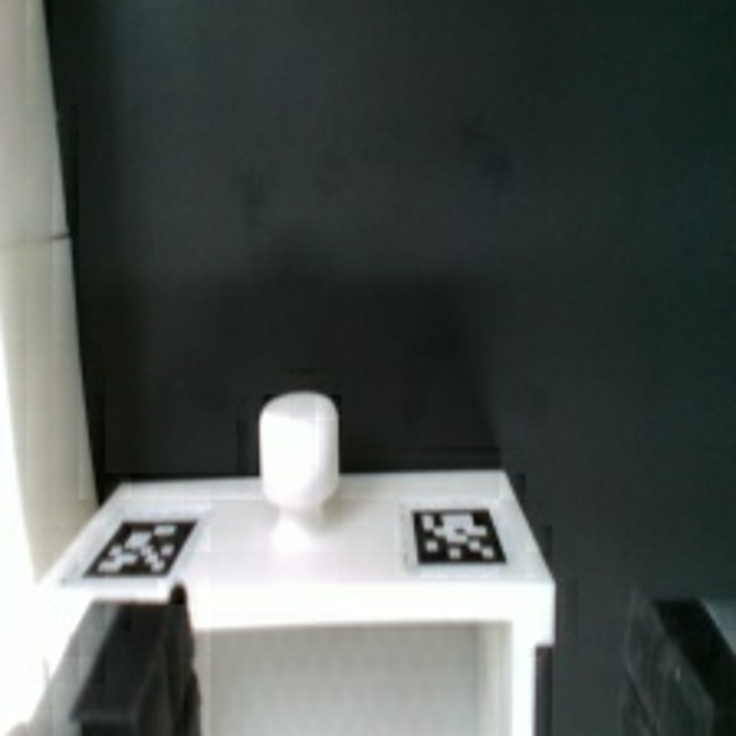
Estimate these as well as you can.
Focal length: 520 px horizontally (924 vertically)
Any idea how far the point near (27, 330) is from the point at (507, 251), in centimetres? Just the number.
12.2
between the point near (27, 330) and the point at (307, 698) which is further from camera
point at (307, 698)
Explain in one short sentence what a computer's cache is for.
A cache keeps frequently used data close at hand so it can be accessed faster.
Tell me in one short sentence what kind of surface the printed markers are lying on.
They are lying on a flat white tabletop.
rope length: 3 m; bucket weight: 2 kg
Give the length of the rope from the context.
3 m
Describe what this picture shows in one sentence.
A rounded white object on a narrow base stands on a white table between two black-and-white printed markers, with a dark wall behind and dark gripper parts at the bottom edges.
Tell me the distance between the camera and the point at (202, 123). [centimetres] Just the number.
14.0
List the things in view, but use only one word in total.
Furniture, markers, gripper.
